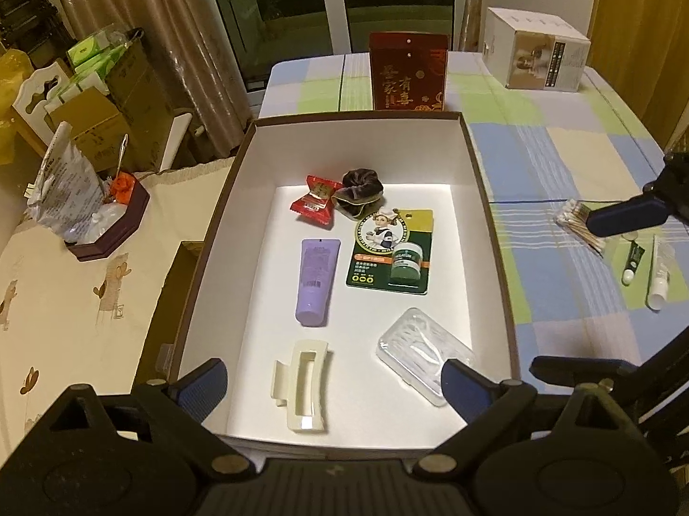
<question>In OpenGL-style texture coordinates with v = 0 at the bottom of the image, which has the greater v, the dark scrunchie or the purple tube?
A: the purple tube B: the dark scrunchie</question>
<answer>B</answer>
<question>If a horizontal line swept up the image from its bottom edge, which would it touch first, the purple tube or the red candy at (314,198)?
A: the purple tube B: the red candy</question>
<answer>A</answer>
